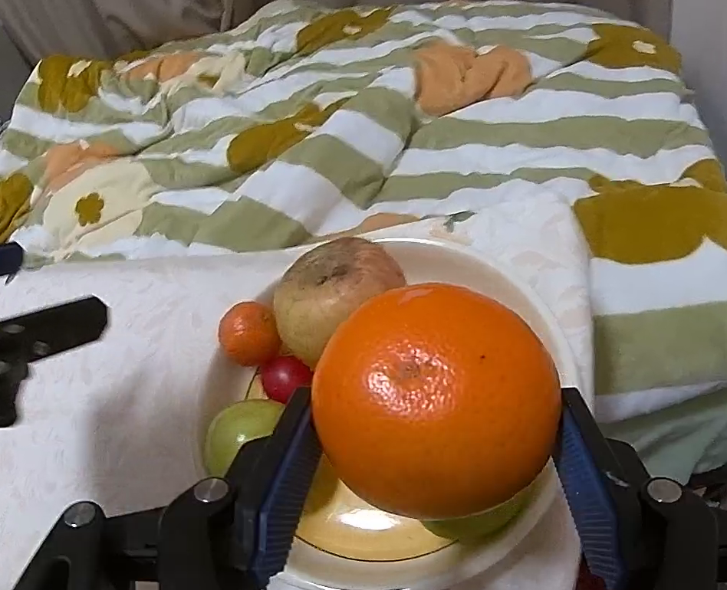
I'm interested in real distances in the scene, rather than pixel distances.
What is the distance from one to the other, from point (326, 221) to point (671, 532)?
57.1 cm

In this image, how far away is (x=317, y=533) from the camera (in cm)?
21.5

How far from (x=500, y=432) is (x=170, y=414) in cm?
25.3

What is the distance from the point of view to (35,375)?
33.5 centimetres

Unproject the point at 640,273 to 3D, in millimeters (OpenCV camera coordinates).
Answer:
(250, -19, 374)

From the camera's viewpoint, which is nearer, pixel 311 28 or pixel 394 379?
pixel 394 379

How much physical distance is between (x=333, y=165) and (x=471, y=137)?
0.739 feet

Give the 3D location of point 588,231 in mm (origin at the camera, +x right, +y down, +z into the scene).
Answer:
(222, -63, 427)

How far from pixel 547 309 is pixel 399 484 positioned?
16.3 centimetres

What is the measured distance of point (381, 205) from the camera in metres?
0.615

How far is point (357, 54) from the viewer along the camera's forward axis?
35.36 inches

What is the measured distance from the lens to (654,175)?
1.726 feet

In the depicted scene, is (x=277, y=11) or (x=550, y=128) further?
(x=277, y=11)

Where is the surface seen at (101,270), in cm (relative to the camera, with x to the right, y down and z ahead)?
(-24.9, -2.1, 39.5)

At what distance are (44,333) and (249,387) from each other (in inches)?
5.60

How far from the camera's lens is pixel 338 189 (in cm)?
61.2

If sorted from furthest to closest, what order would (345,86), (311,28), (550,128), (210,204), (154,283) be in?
(311,28) > (345,86) > (210,204) > (550,128) > (154,283)

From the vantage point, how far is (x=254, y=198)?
0.574 m

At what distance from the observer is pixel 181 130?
88.1 centimetres

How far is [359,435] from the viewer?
0.314 ft

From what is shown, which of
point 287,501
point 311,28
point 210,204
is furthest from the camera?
point 311,28

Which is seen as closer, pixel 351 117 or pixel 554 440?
pixel 554 440

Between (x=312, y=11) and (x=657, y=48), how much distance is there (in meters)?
0.857
